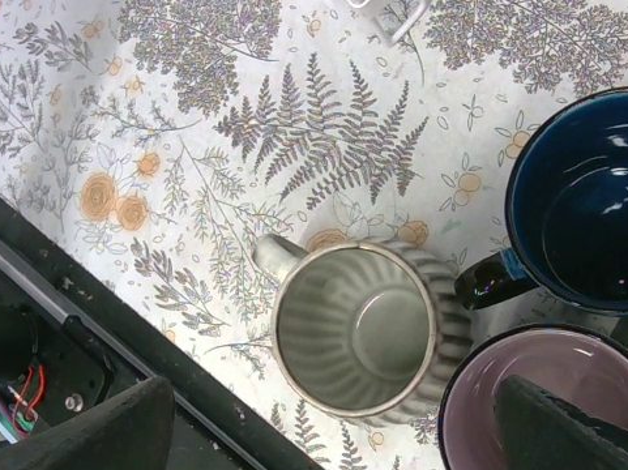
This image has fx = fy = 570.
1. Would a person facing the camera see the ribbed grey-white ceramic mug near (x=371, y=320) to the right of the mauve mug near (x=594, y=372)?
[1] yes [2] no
[1]
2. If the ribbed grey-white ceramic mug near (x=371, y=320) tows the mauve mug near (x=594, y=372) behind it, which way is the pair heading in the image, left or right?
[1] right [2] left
[2]
